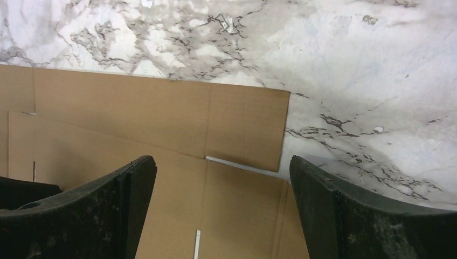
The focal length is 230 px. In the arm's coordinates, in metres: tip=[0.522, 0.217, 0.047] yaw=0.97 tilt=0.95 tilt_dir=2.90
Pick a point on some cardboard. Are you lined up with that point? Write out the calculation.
Cardboard: at (16, 75)
Spot straight below the gripper: (239, 156)
Offset right in the image ≈ -0.324 m
Offset up in the image ≈ 0.093 m
Image right, in the arm's axes = (cos(yaw), sin(yaw)) = (cos(0.97), sin(0.97)) = (0.565, 0.825)
Image up, in the arm's axes = (-sin(yaw), cos(yaw)) = (-0.825, 0.565)
Move = offset right * image right + offset up * image up = -0.324 * (0.565, 0.825) + 0.093 * (-0.825, 0.565) = (-0.260, -0.215) m
Target = tip + move = (0.522, 0.217) + (-0.260, -0.215) = (0.262, 0.002) m
Distance to move = sqrt((-0.260)^2 + (-0.215)^2) = 0.337 m
Lined up (within 0.02 m)? 0.337 >= 0.02, so no
